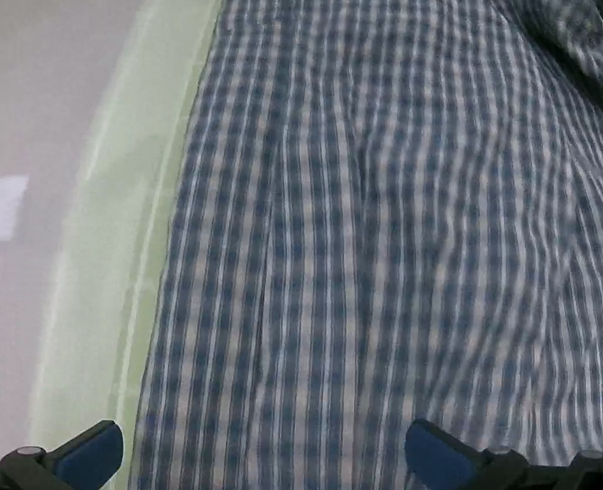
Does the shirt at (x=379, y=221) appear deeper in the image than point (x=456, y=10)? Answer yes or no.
No
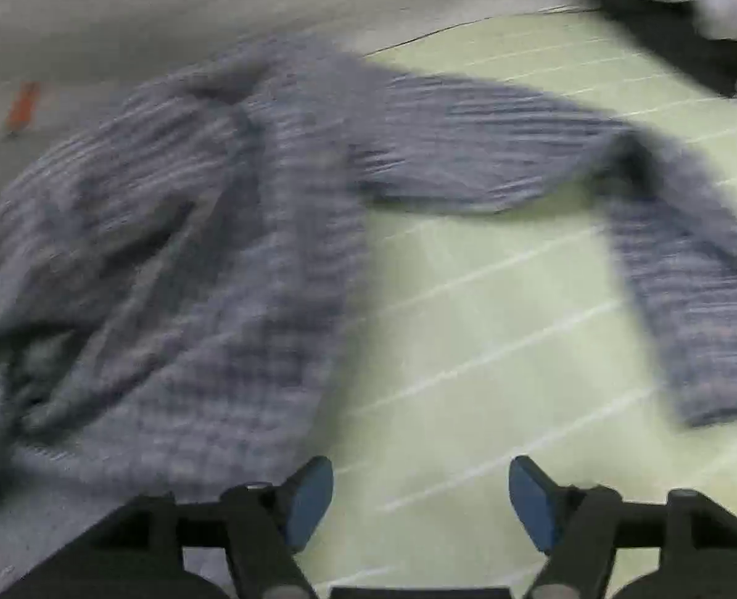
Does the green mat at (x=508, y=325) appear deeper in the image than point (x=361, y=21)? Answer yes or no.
No
